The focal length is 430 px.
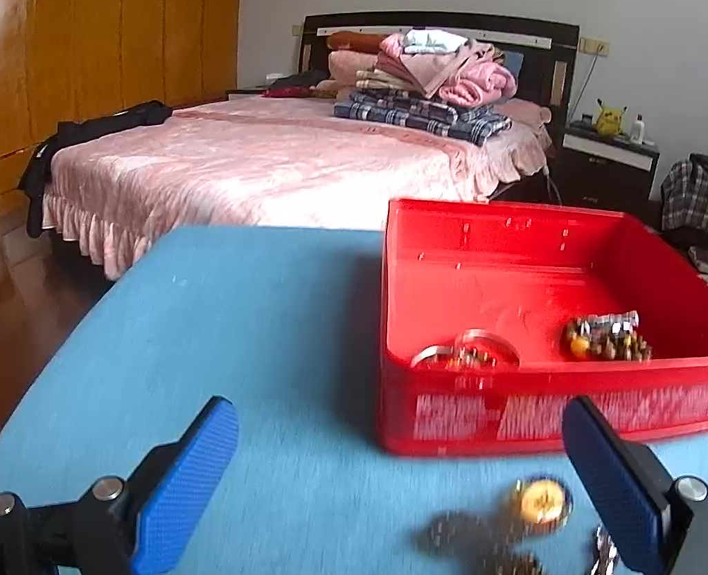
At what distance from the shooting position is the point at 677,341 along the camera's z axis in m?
0.27

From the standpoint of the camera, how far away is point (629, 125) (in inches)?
64.61

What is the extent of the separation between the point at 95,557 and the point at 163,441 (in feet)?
0.62

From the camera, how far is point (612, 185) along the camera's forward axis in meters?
1.71

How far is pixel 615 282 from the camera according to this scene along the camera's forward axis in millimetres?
367

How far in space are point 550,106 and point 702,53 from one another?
38.46 inches

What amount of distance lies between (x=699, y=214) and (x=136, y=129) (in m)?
2.60

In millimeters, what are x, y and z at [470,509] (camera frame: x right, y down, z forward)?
(55, 111, 186)

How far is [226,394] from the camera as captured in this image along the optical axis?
0.843 feet

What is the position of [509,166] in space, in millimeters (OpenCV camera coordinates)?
(610, -486, 1567)

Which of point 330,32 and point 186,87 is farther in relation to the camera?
point 186,87

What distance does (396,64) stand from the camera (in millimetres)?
1326

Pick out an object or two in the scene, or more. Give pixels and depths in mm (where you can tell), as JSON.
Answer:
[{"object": "gold pendant", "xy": [543, 502], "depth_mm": 179}, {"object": "bed", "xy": [273, 160]}, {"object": "blue table", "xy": [260, 332], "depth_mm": 314}, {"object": "small silver chain", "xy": [602, 558]}, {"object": "red box", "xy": [528, 415], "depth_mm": 193}]

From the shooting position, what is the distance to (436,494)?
0.642ft

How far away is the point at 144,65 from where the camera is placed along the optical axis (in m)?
2.69

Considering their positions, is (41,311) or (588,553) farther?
(41,311)

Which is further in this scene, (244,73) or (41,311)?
(244,73)

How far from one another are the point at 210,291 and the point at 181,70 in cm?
342.2
